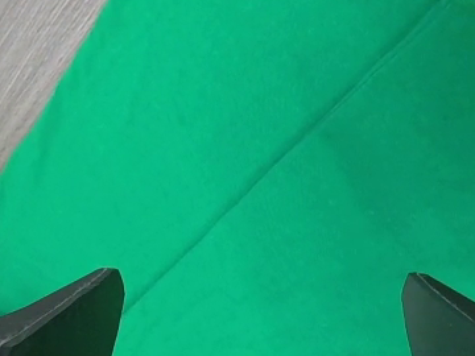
Input: How far does the hand need to go straight ahead to be even with the green cloth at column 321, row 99?
Output: Around 121 millimeters forward.
Input: Whether the green cloth is to the gripper's right.
Output: Yes.
